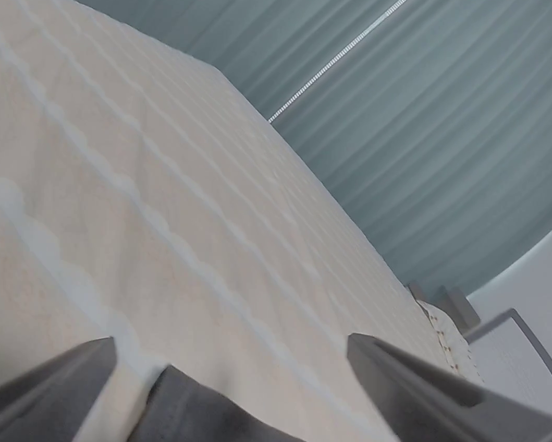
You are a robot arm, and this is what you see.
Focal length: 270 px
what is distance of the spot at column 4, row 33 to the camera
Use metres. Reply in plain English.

The camera sees the spot at column 4, row 33 at a depth of 0.128m.

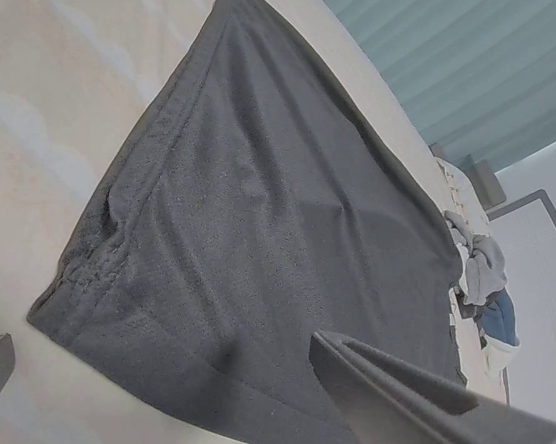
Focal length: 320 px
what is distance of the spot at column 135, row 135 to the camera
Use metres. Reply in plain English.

The camera sees the spot at column 135, row 135 at a depth of 0.137m.

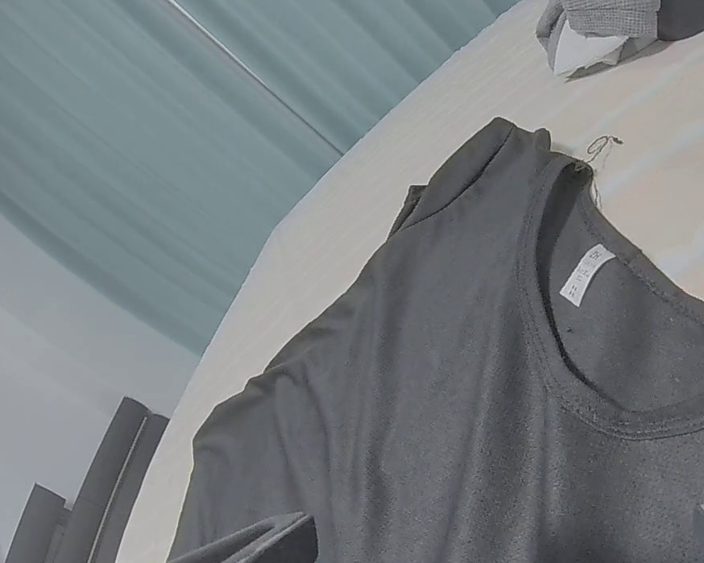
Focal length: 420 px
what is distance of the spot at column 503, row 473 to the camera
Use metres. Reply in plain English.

The camera sees the spot at column 503, row 473 at a depth of 0.152m.

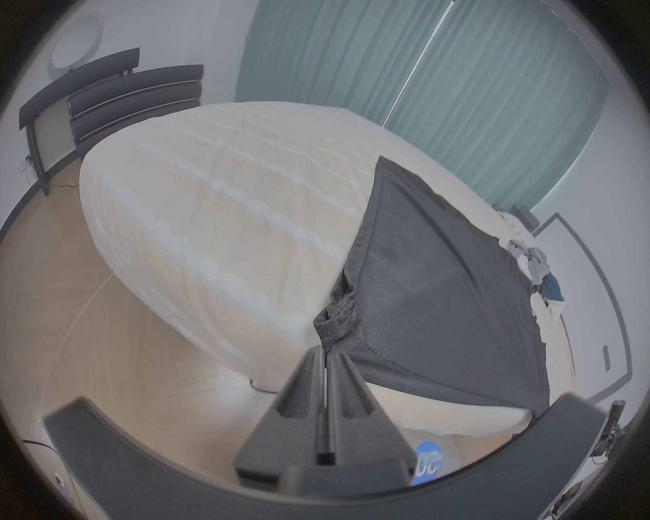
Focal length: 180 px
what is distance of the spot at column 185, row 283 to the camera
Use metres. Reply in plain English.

The camera sees the spot at column 185, row 283 at a depth of 0.118m.

